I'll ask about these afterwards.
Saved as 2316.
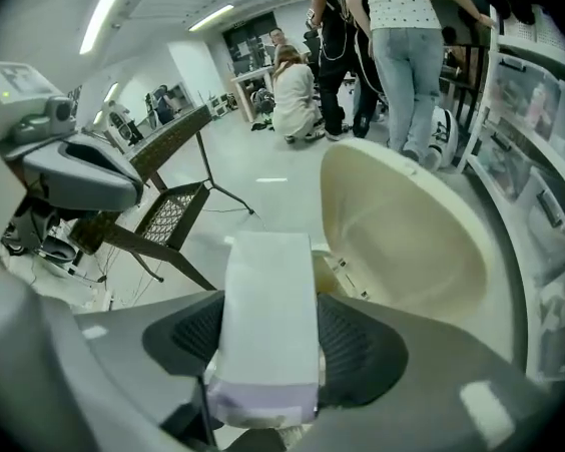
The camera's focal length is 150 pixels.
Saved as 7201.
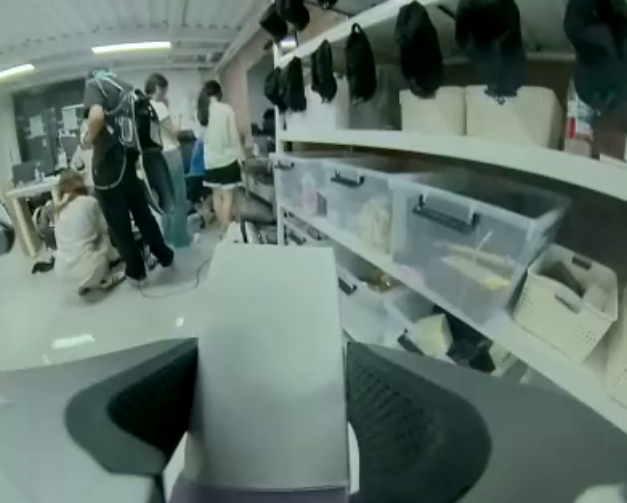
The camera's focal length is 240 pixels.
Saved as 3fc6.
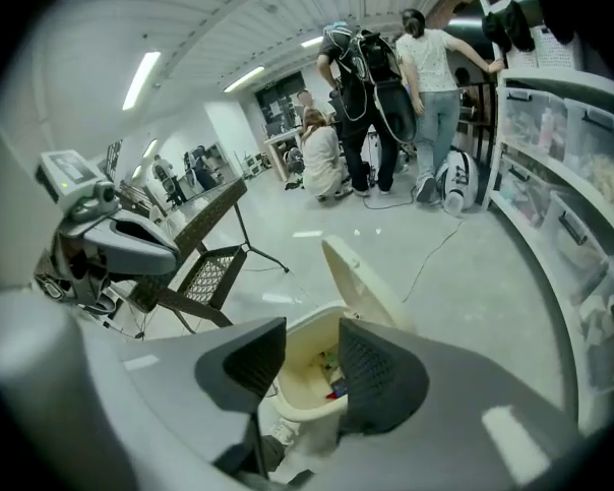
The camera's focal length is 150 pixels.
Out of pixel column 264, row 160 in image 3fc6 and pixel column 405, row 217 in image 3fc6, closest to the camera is pixel column 405, row 217 in image 3fc6.
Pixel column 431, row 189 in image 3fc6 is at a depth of 36 inches.
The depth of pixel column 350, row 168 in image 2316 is 5 inches.
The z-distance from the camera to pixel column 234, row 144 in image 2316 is 67 inches.
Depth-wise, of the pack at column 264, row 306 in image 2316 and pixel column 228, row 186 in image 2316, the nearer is the pack at column 264, row 306 in image 2316.
